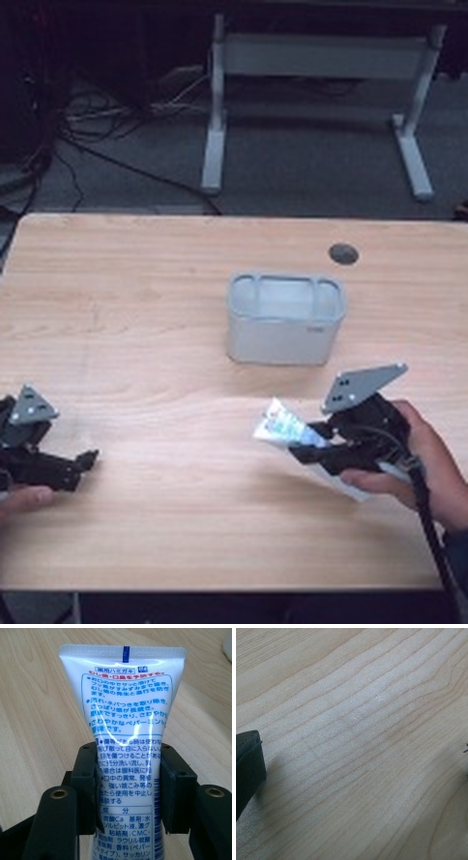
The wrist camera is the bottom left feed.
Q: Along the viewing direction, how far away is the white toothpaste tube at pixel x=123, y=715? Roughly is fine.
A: About 9 centimetres
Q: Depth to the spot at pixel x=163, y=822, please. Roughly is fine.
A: About 8 centimetres
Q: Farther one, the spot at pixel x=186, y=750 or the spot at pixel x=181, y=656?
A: The spot at pixel x=186, y=750
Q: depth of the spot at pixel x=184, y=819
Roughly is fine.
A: About 8 centimetres
